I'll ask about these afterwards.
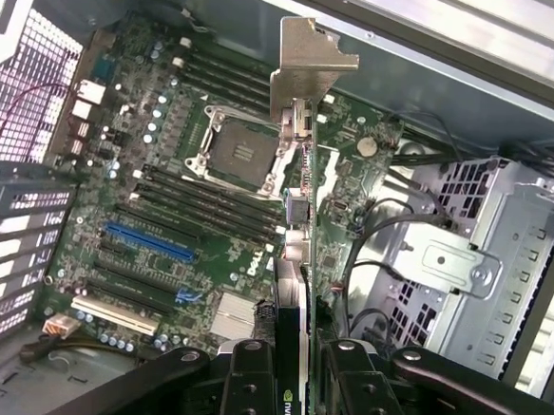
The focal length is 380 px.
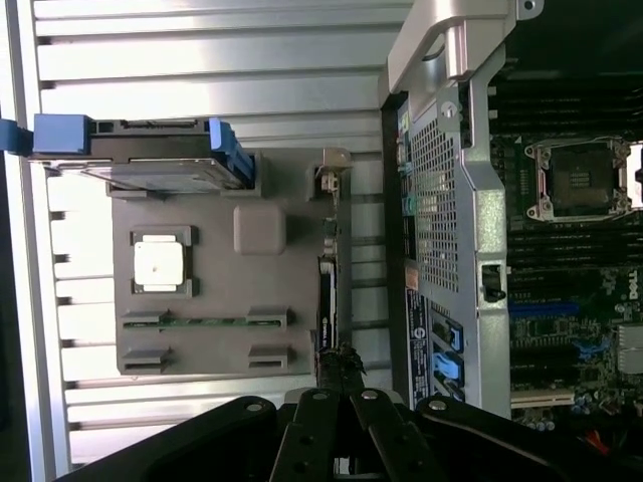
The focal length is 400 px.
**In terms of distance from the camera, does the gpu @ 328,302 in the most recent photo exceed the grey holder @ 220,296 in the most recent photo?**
No

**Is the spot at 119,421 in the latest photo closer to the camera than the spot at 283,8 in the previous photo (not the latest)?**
No

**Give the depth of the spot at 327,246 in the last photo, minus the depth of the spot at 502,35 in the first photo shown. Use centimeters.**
-10.0

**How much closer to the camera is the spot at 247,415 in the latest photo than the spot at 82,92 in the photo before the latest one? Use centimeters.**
24.3

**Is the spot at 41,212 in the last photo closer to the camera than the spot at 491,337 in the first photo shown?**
No

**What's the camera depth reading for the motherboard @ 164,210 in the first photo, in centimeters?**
35.4

